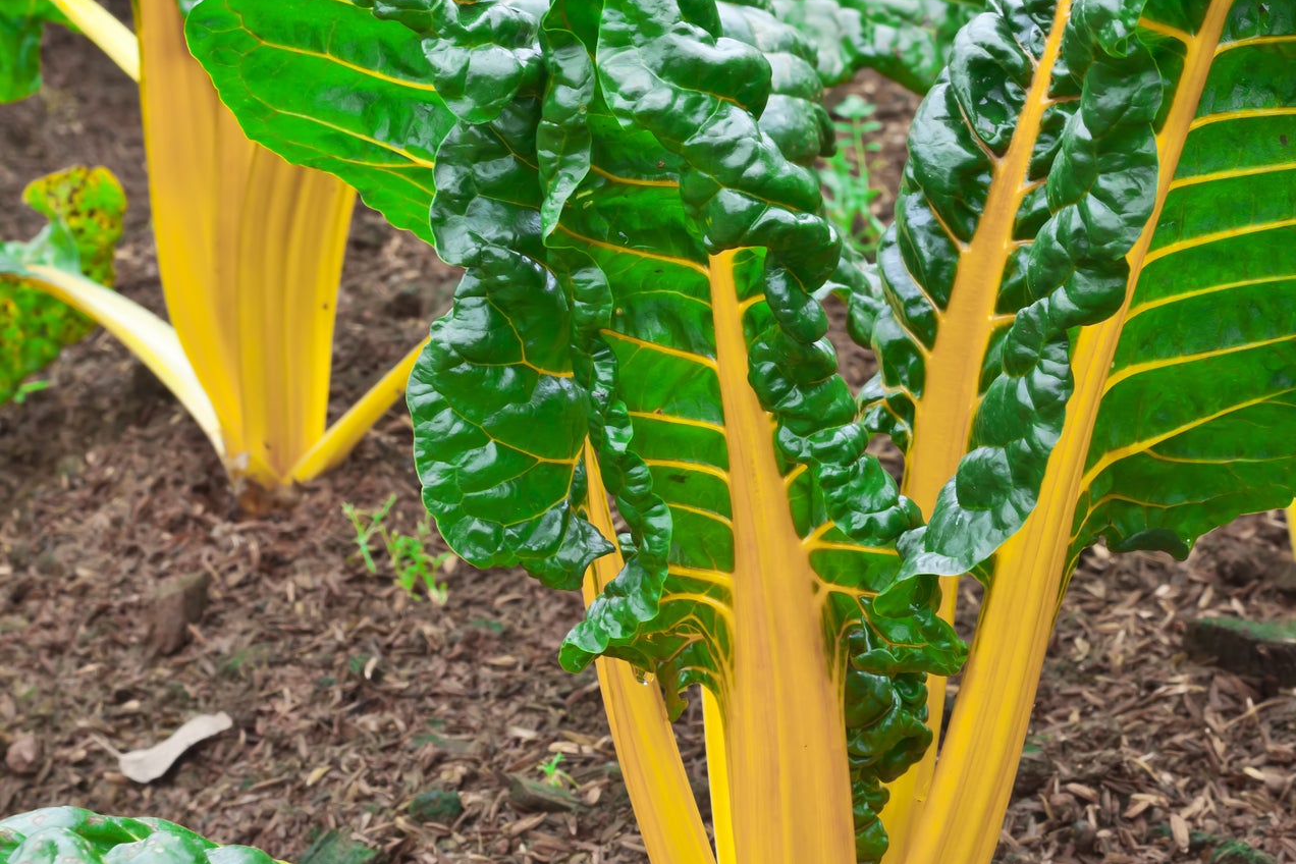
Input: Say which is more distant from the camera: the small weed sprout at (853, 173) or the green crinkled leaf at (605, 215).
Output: the small weed sprout
